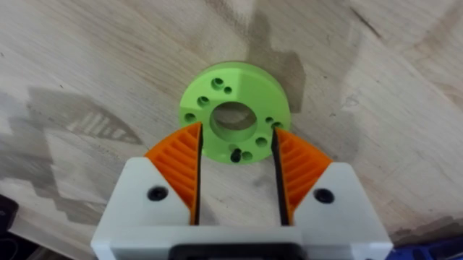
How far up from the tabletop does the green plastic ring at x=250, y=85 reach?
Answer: 0.035 meters
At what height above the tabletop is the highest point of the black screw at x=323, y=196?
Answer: 0.131 meters
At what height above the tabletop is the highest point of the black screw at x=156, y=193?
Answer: 0.136 meters
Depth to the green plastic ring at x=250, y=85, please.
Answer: 0.177 meters
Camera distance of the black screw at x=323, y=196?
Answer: 0.093 meters
